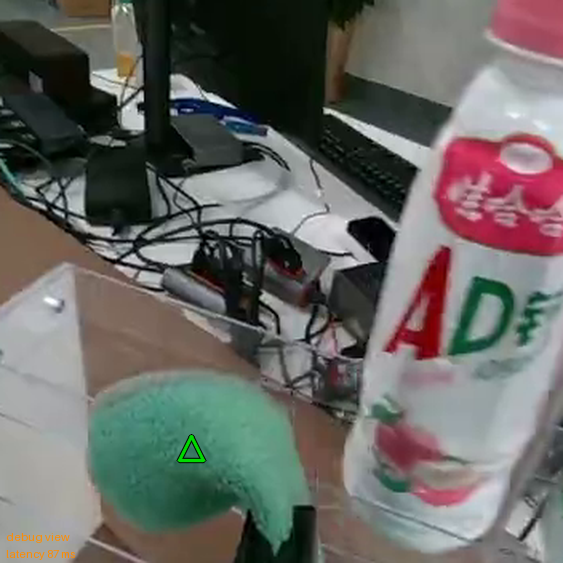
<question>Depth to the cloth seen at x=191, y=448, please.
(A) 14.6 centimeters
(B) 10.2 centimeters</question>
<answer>A</answer>
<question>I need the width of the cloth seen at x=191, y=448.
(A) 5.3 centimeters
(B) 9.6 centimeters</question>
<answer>A</answer>
